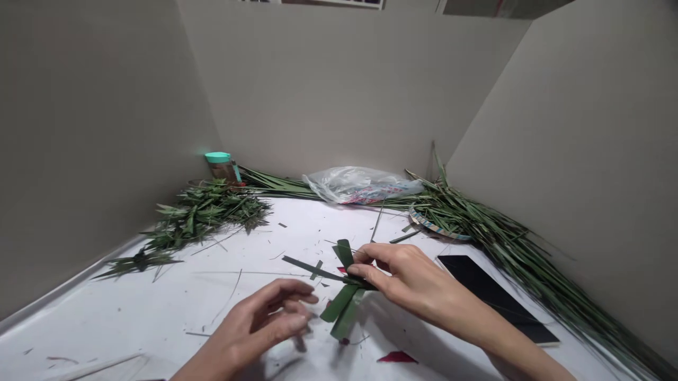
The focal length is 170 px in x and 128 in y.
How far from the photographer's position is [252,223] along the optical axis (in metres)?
0.421

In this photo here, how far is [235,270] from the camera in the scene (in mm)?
309

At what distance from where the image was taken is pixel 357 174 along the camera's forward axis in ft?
1.641

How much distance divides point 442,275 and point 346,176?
1.227 ft

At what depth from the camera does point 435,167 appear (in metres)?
0.607

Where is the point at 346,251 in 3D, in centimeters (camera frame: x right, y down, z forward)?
(1.9, 9.8, 20.2)

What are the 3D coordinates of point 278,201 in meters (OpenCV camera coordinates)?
(-0.171, 0.051, 0.549)

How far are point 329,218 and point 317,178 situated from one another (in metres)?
0.174

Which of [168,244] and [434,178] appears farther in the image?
[434,178]

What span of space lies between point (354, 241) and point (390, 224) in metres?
0.135

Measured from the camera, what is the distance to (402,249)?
0.168 meters

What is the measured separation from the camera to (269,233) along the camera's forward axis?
0.409 meters

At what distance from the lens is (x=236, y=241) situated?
377 mm

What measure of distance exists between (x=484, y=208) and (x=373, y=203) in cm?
27.9

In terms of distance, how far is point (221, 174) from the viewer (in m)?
0.536

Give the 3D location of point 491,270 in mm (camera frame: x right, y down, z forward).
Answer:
(327, 218, 341)

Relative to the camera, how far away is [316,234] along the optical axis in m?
0.414

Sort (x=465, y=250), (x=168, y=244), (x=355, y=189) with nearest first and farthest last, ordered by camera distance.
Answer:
(x=168, y=244)
(x=465, y=250)
(x=355, y=189)

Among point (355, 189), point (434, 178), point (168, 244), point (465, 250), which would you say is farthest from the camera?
point (434, 178)

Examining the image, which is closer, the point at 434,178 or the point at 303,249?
the point at 303,249

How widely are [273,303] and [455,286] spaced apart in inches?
7.87

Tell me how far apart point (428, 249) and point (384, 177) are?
319 millimetres
